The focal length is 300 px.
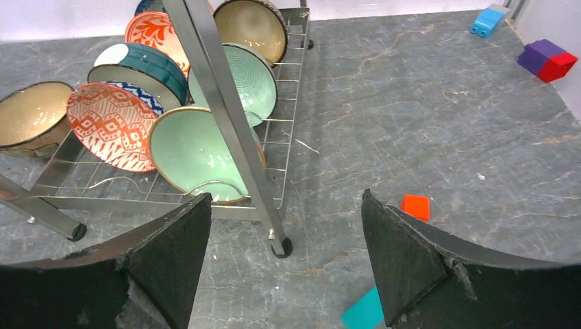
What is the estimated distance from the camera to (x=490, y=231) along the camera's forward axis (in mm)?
321

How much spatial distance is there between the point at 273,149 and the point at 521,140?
326mm

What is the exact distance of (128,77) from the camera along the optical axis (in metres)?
0.325

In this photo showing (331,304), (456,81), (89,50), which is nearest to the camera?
(331,304)

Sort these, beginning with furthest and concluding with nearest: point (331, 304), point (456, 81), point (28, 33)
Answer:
point (28, 33) → point (456, 81) → point (331, 304)

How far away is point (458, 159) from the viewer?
377mm

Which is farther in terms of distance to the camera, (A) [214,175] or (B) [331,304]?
(A) [214,175]

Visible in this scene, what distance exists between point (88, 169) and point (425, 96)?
0.512 m

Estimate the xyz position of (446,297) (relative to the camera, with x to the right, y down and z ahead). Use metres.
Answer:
(0.037, 0.031, 0.069)

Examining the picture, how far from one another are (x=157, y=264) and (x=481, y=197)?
36.9 cm

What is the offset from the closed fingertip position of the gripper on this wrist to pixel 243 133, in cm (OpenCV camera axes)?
(-2.5, -3.5, 2.4)

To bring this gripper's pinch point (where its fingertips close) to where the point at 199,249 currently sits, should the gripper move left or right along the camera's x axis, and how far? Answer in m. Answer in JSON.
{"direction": "left", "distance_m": 0.037}

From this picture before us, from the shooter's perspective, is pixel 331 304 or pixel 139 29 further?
pixel 139 29

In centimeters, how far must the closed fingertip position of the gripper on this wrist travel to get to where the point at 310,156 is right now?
25.6

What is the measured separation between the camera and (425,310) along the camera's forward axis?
80mm

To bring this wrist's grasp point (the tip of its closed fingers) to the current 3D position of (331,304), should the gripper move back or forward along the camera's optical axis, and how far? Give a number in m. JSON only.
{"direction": "forward", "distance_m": 0.146}

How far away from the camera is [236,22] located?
414 mm

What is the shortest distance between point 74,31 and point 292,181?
649 millimetres

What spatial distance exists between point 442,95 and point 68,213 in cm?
55.2

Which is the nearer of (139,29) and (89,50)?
(139,29)

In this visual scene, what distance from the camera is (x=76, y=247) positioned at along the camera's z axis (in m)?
0.359

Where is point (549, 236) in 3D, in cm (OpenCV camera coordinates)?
(27.7, 7.6, 31.2)

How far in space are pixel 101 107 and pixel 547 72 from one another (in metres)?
0.605

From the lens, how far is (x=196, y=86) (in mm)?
365

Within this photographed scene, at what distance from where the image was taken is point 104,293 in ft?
0.205

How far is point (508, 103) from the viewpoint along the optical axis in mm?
423

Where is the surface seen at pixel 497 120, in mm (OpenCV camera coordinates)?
(287, -61, 405)
